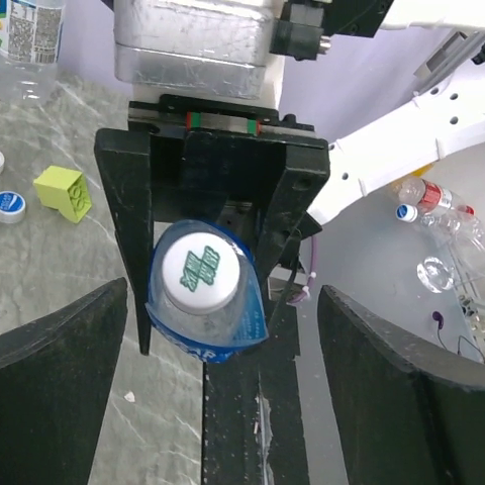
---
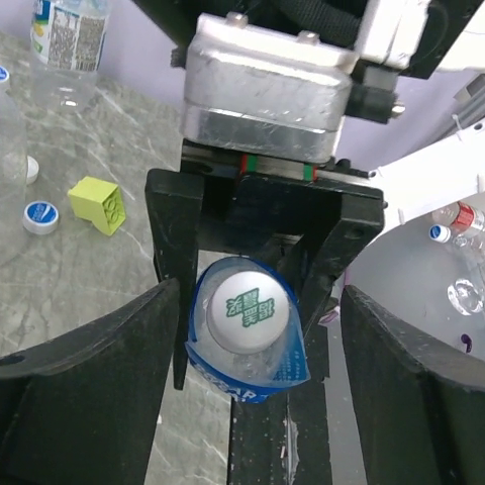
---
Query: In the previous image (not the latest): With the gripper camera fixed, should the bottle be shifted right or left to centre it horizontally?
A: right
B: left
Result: A
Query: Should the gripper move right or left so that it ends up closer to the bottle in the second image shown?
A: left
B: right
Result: A
